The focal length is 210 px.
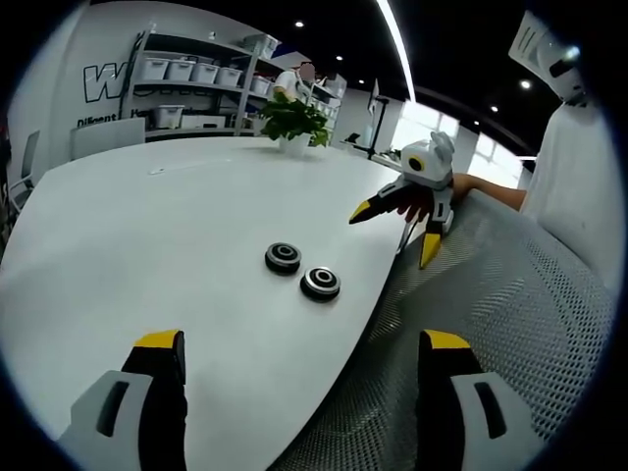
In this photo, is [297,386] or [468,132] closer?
[297,386]

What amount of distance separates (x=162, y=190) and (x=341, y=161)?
3.567 ft

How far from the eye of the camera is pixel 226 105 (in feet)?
7.701

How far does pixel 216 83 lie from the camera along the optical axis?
1724 mm

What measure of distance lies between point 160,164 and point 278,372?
2.217 ft

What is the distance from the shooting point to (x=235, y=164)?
63.4 centimetres

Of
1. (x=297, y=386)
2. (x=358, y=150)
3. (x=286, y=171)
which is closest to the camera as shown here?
(x=297, y=386)

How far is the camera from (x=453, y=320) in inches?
5.68

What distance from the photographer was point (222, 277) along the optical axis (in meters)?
0.214

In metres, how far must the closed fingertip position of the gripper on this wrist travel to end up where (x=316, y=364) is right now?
0.063

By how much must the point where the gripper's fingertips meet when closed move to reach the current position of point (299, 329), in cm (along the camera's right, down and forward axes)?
(-1.3, 2.7, 6.9)

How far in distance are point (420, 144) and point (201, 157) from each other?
0.702 meters

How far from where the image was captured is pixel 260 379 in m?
0.132

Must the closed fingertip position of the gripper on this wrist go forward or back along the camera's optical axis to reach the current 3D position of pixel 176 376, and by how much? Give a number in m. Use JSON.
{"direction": "back", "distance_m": 0.056}

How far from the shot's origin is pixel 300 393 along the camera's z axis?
128mm

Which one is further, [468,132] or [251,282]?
[468,132]

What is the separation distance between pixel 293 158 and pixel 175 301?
34.33 inches

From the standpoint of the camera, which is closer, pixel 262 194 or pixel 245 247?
pixel 245 247

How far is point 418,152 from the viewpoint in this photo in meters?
0.248

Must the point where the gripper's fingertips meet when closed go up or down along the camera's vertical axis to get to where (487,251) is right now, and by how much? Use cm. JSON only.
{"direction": "up", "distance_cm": 4.5}

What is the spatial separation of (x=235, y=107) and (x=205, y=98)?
49.3cm

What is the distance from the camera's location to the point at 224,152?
765 millimetres

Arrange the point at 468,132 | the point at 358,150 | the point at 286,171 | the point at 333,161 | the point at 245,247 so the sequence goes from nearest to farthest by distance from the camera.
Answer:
1. the point at 245,247
2. the point at 286,171
3. the point at 333,161
4. the point at 358,150
5. the point at 468,132

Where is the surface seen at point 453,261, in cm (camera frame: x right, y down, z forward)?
(17.9, 2.8, 21.3)

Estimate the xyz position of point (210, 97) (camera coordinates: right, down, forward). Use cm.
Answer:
(-140.3, -199.5, 217.2)

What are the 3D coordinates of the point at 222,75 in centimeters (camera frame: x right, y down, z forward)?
(-99.9, -186.8, 164.9)

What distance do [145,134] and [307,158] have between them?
6.104 feet
